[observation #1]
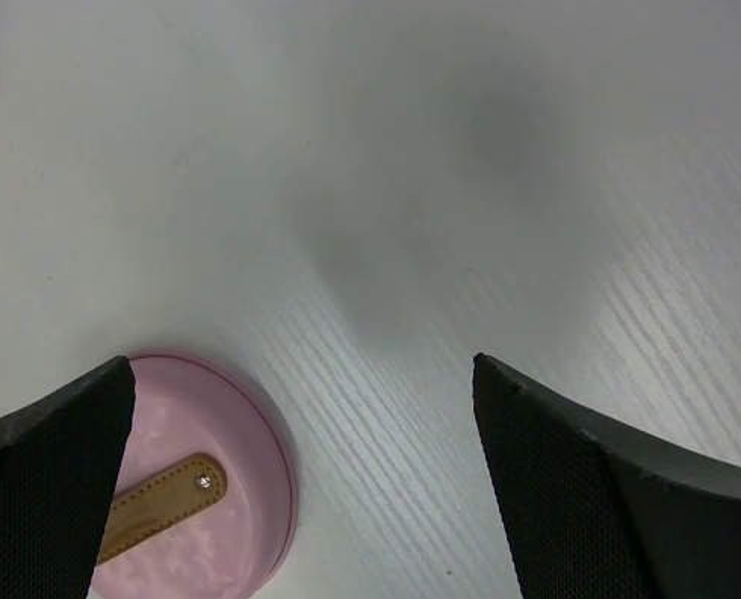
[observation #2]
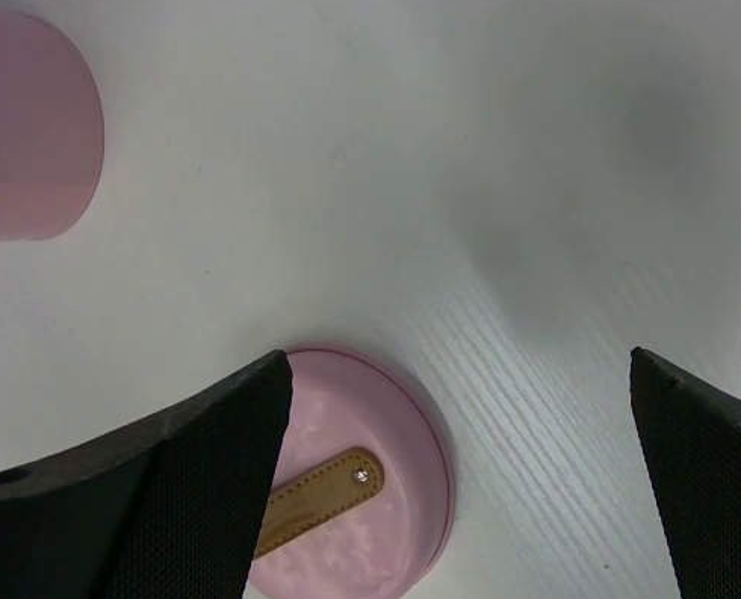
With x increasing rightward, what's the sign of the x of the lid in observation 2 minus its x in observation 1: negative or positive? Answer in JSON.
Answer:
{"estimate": "positive"}
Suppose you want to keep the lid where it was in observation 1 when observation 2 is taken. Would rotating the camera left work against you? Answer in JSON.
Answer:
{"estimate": "yes"}
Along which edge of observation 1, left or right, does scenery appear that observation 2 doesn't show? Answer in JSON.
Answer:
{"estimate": "right"}
